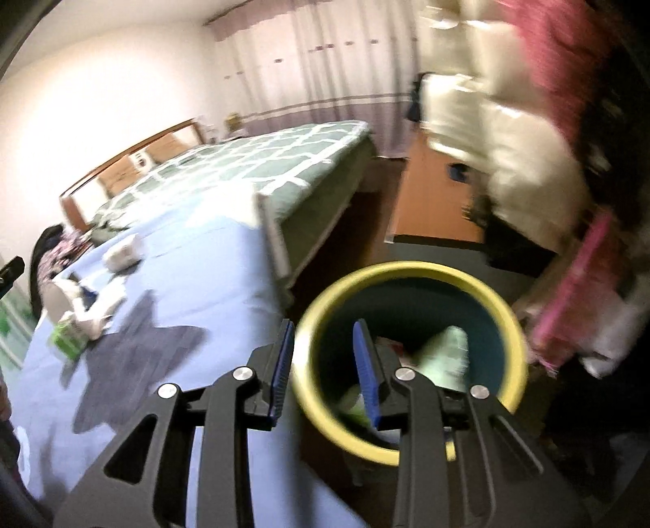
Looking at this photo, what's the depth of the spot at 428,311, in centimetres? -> That's 30.8 centimetres.
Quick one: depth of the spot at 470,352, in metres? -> Approximately 0.265 metres.
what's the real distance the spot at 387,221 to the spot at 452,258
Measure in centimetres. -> Close to 133.9 centimetres.
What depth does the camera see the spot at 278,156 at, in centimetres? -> Somewhere near 132.4 centimetres.
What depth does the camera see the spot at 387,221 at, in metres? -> The depth is 1.789 metres.
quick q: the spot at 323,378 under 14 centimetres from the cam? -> no
